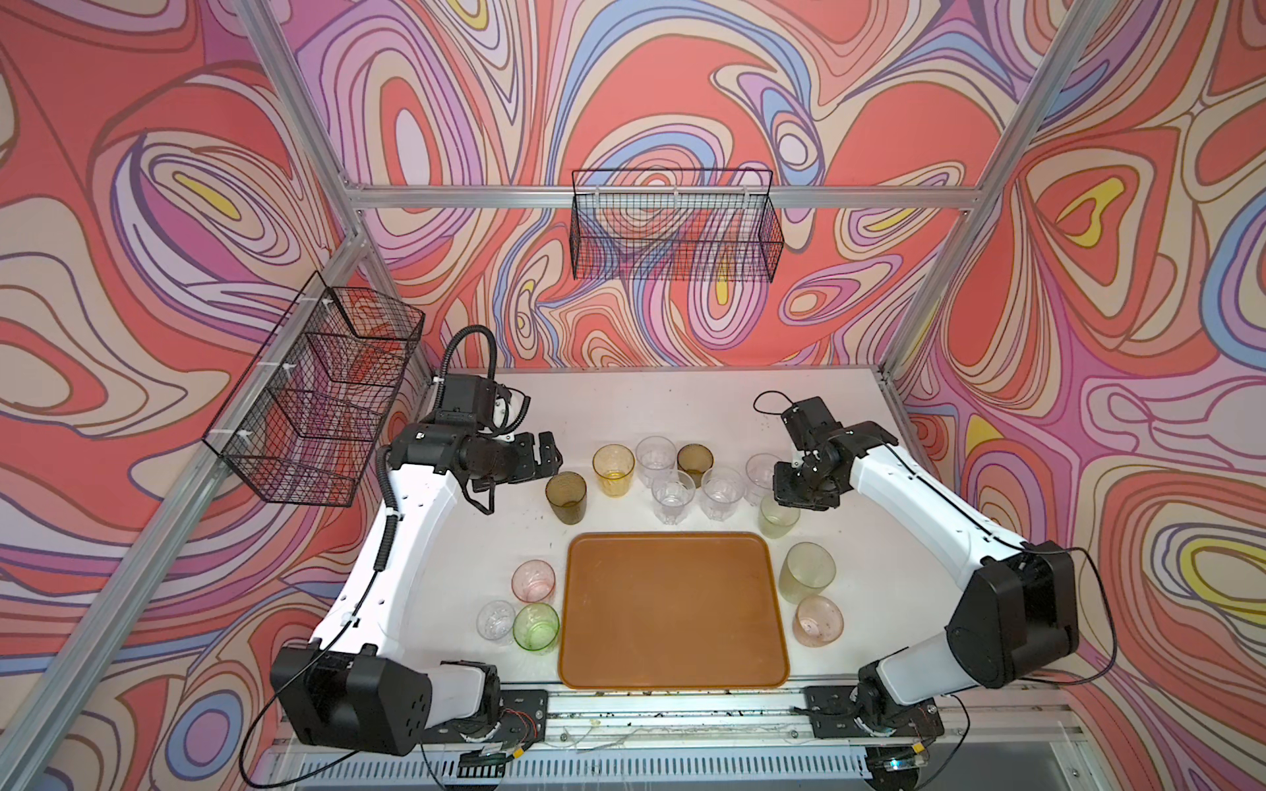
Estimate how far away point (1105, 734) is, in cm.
70.5
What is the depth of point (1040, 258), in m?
0.799
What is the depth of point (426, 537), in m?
0.474
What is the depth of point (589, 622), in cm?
85.0
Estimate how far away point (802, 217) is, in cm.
98.1
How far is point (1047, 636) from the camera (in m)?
0.451
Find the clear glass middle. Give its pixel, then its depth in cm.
(723, 488), 96.9 cm
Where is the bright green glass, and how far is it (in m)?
(535, 627), 0.834 m
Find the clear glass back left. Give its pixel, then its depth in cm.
(655, 456), 103.9 cm
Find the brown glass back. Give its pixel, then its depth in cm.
(696, 459), 99.3 cm
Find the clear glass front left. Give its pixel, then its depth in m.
(672, 490), 0.978 m
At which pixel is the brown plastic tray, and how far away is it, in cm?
(644, 610), 85.5 cm
